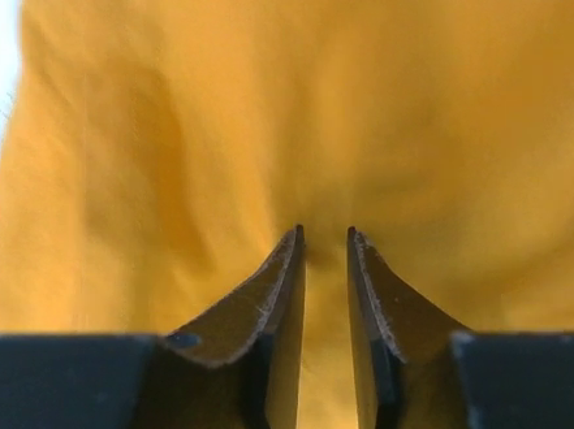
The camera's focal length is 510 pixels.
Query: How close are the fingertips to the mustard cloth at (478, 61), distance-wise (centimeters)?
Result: 6.6 centimeters
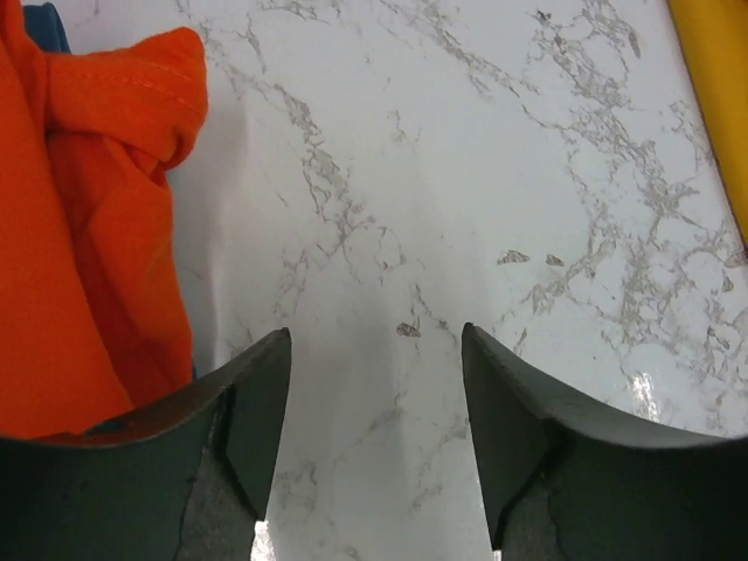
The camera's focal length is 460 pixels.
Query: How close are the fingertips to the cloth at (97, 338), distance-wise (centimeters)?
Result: 7.9 centimeters
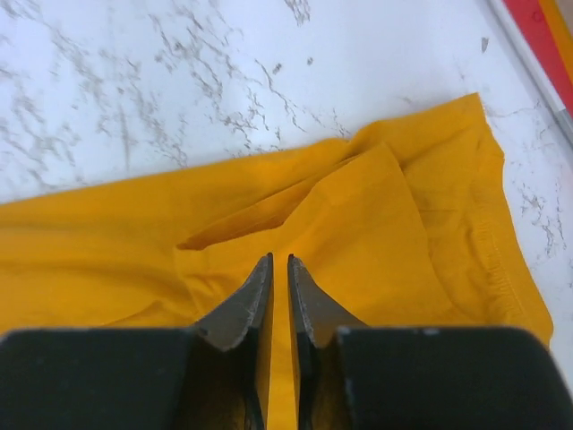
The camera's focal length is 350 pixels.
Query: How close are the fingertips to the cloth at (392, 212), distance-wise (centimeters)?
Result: 12.0 centimeters
